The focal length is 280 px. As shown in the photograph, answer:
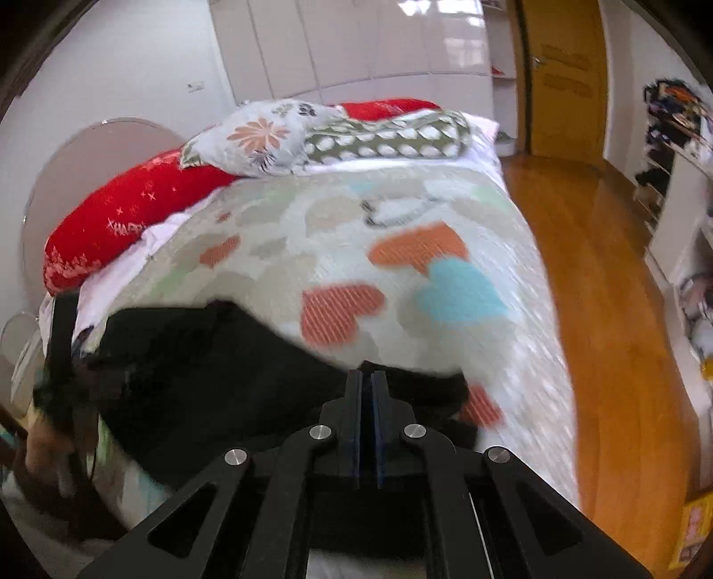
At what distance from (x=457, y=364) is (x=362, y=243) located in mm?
199

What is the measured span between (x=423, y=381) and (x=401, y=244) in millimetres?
181

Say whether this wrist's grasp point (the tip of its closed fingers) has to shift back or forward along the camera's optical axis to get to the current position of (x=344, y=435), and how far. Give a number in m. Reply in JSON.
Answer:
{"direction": "back", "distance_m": 0.056}

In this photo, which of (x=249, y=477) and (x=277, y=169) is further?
(x=277, y=169)

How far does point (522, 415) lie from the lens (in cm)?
19.6

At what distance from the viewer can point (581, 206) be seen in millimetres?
1309

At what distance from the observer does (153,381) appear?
22.3cm

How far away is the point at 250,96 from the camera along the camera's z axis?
1779 millimetres

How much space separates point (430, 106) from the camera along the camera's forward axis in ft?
3.293

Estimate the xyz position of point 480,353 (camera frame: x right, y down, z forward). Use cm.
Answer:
(10.4, 4.2, 22.7)

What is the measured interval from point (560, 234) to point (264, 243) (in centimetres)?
146.2

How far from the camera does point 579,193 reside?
1.423 metres

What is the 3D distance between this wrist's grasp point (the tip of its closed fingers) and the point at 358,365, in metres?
0.108

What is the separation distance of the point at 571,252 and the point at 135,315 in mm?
1599

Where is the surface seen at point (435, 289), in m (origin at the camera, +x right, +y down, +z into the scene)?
(0.074, -0.018, 0.276)

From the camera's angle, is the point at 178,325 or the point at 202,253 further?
the point at 202,253

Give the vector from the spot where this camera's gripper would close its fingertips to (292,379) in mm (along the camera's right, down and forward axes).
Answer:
(-62, 25, 94)

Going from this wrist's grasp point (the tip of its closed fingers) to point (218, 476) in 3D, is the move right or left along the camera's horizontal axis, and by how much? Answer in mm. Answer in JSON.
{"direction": "left", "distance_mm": 38}

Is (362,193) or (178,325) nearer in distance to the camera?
(178,325)

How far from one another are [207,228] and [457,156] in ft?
1.945

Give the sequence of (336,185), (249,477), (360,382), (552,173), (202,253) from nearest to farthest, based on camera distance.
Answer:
(249,477) → (360,382) → (202,253) → (336,185) → (552,173)

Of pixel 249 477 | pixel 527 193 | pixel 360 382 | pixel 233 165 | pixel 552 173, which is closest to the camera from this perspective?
pixel 249 477

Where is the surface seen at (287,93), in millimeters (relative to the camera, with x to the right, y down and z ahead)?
(-628, -1781, 1714)

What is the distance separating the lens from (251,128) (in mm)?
658

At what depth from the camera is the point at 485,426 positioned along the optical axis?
186mm

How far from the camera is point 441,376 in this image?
21.0 centimetres

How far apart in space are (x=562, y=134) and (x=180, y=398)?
302.1cm
